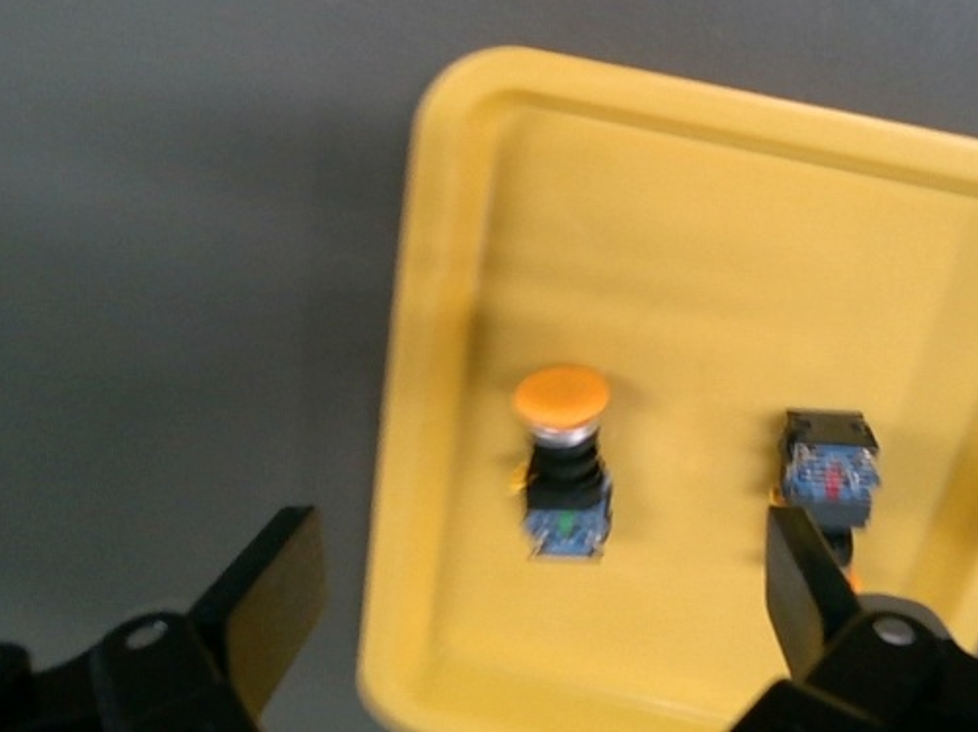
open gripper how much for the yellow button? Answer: The yellow button is approximately 3.8 centimetres in width.
